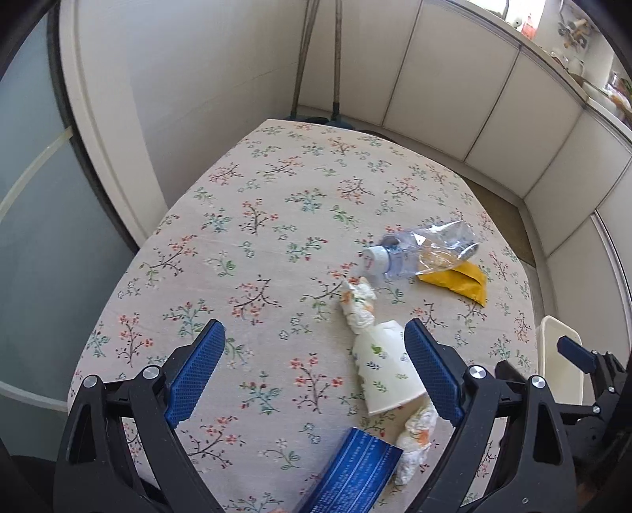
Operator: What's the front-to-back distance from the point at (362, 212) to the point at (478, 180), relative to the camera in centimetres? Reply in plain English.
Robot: Taking the point at (362, 212) as the reference, the point at (478, 180) is farther away by 59.4 centimeters.
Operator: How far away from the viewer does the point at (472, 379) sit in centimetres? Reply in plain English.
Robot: The depth of the point at (472, 379) is 6.3 centimeters.
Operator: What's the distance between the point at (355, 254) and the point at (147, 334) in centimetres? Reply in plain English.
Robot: Measured in 3D, the distance from the point at (355, 254) to the point at (147, 334) is 26.3 centimeters.
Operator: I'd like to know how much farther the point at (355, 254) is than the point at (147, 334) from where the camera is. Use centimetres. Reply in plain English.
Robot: The camera's distance to the point at (355, 254) is greater than its distance to the point at (147, 334) by 9.5 centimeters.
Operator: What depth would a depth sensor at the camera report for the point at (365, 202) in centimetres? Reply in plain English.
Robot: The point at (365, 202) lies at roughly 34.9 centimeters from the camera.
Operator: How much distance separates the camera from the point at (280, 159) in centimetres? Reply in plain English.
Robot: Seen from the camera, the point at (280, 159) lies at a depth of 38.3 centimeters.
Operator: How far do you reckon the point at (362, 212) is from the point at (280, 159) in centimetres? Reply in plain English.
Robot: The point at (362, 212) and the point at (280, 159) sit about 16.7 centimeters from each other.
